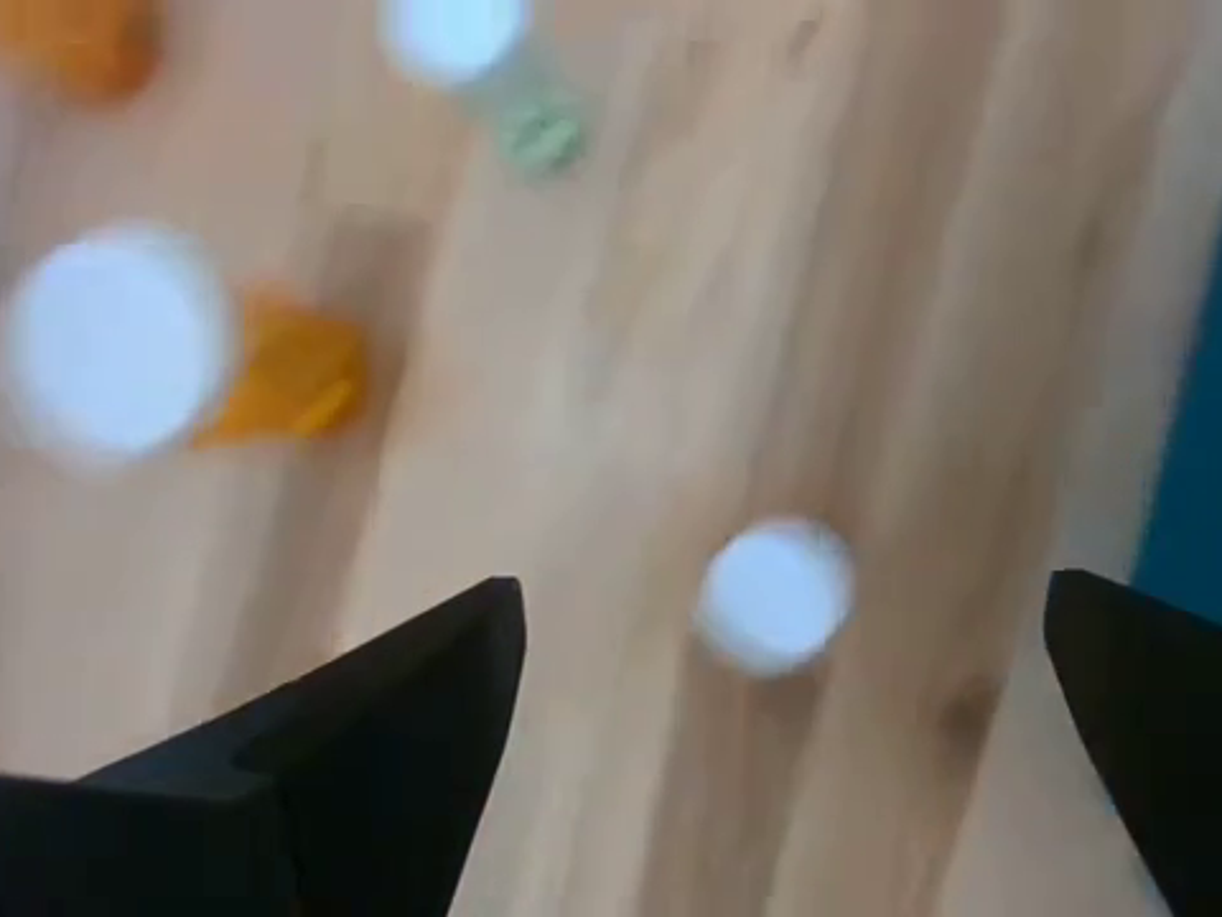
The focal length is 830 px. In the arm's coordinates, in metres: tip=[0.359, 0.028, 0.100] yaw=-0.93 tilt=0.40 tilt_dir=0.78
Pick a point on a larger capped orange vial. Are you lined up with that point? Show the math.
Larger capped orange vial: at (164, 357)
Going straight down, the gripper lands at: (776, 582)
Gap right in the image ≈ -0.115 m
Gap up in the image ≈ 0.042 m
Image right, in the arm's axes = (cos(yaw), sin(yaw)) = (cos(-0.93), sin(-0.93)) = (0.598, -0.802)
Image up, in the arm's axes = (-sin(yaw), cos(yaw)) = (0.802, 0.598)
Move = gap right * image right + gap up * image up = -0.115 * (0.598, -0.802) + 0.042 * (0.802, 0.598) = (-0.035, 0.117) m
Target = tip + move = (0.359, 0.028) + (-0.035, 0.117) = (0.324, 0.145) m
Length of the move = sqrt((-0.035)^2 + 0.117^2) = 0.122 m
Lined up (within 0.02 m)? 0.122 >= 0.02, so no
